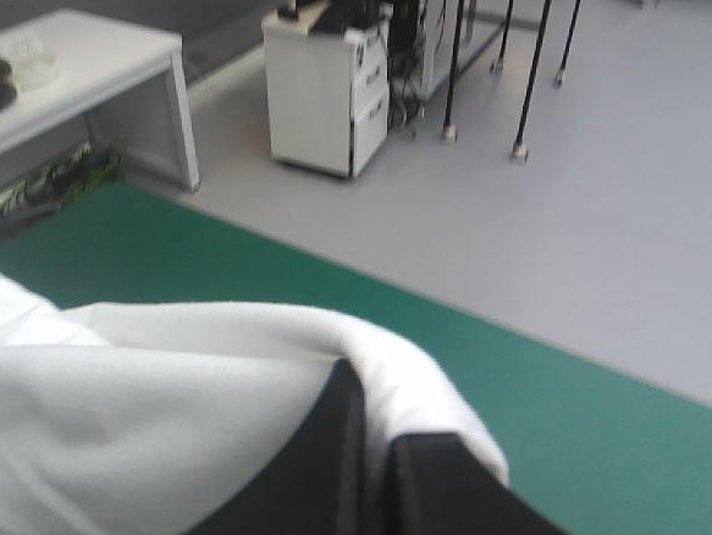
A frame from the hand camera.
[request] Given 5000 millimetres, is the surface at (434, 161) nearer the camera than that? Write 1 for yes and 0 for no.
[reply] 1
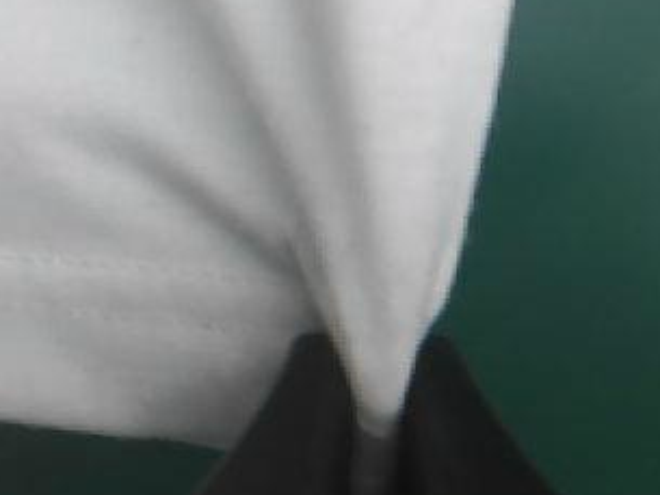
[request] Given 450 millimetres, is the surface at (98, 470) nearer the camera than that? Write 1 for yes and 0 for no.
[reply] 1
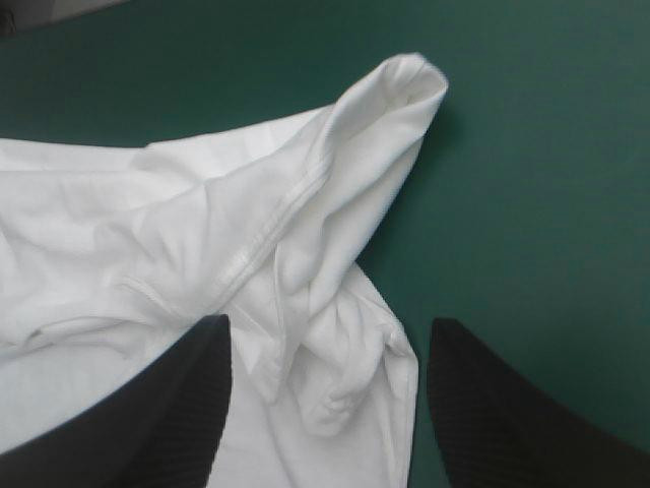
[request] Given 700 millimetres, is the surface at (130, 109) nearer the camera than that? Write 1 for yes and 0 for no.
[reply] 1
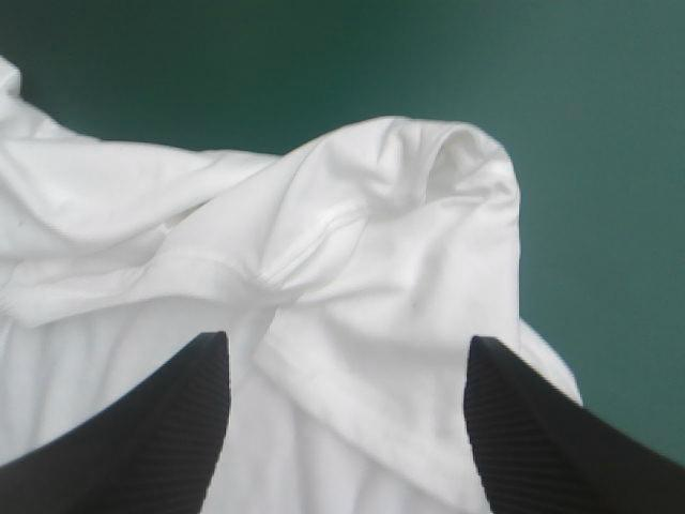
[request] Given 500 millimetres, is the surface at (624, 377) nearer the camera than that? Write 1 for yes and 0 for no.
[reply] 1
